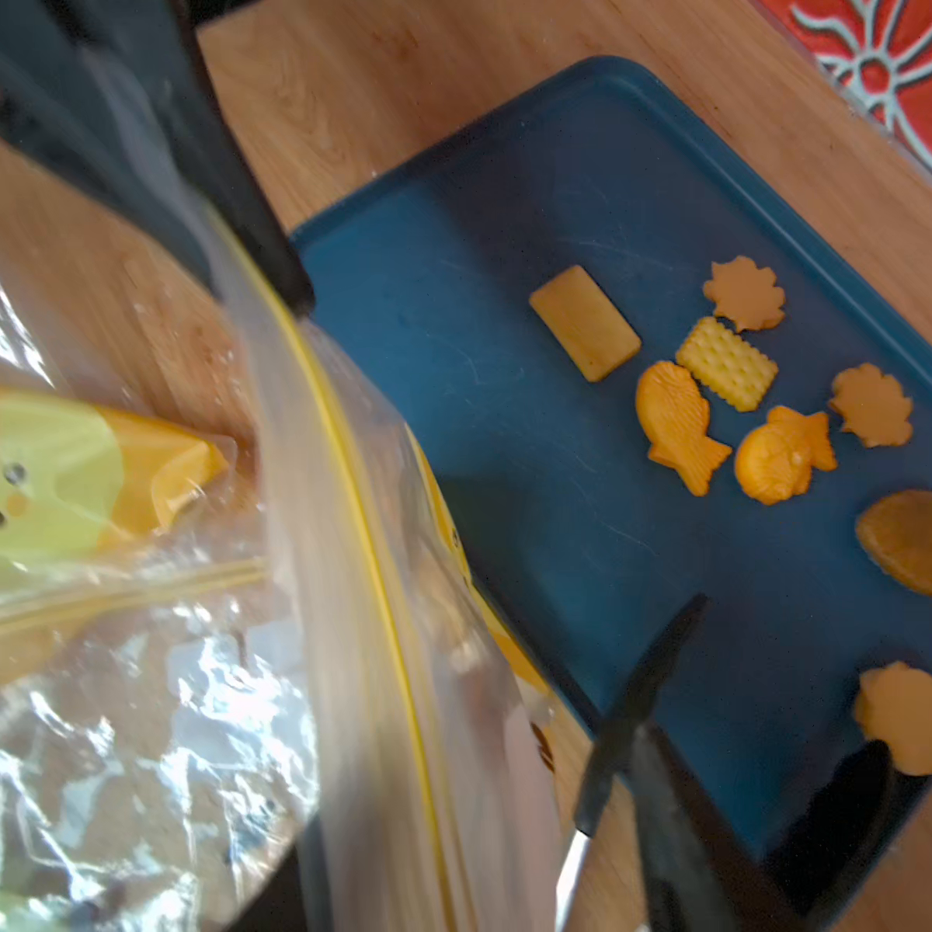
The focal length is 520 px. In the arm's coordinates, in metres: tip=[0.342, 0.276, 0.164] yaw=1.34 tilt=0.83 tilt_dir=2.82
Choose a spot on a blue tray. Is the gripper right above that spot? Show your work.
Blue tray: at (590, 176)
Spot straight below the gripper: (485, 701)
Error right in the image ≈ 0.055 m
Error up in the image ≈ 0.273 m
Image right, in the arm's axes = (cos(yaw), sin(yaw)) = (cos(1.34), sin(1.34)) = (0.229, 0.973)
Image up, in the arm's axes = (-sin(yaw), cos(yaw)) = (-0.973, 0.229)
Move = error right × image right + error up × image up = 0.055 × (0.229, 0.973) + 0.273 × (-0.973, 0.229) = (-0.253, 0.116) m
Target = tip + move = (0.342, 0.276) + (-0.253, 0.116) = (0.089, 0.392) m
Length of the move = √((-0.253)² + 0.116²) = 0.278 m
Lined up (within 0.02 m)? 0.278 ≥ 0.02, so no
